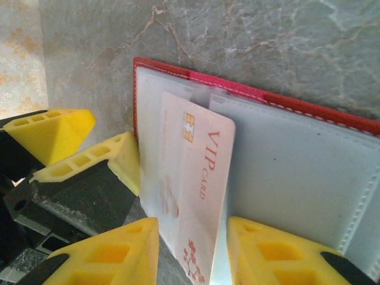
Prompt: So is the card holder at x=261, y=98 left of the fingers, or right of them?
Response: right

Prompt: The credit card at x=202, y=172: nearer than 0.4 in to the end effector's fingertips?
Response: no

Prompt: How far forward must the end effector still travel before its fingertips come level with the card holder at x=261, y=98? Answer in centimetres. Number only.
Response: 1.3

